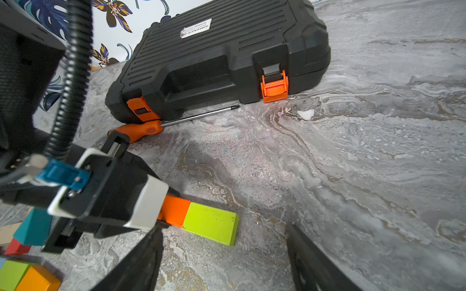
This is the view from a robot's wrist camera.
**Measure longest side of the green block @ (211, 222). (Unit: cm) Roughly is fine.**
Roughly 6 cm.

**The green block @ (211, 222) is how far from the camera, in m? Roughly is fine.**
Roughly 0.18 m.

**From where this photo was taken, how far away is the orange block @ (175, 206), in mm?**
Roughly 198 mm.

